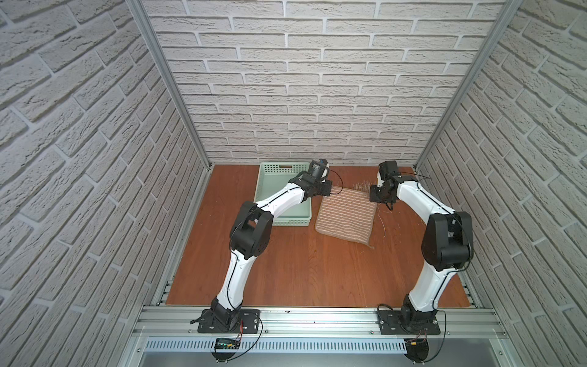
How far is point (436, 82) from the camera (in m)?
0.915
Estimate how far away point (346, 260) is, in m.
0.900
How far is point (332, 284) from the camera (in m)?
0.841
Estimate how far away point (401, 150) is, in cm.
119.3
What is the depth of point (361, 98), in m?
0.971
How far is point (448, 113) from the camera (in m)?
0.988
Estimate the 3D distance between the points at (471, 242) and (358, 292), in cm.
44.5
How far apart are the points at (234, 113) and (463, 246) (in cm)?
98.2
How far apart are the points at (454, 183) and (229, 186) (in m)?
1.059
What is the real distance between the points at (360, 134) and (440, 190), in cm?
47.3
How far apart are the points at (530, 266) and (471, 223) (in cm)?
34.6
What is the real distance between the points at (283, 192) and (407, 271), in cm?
60.8
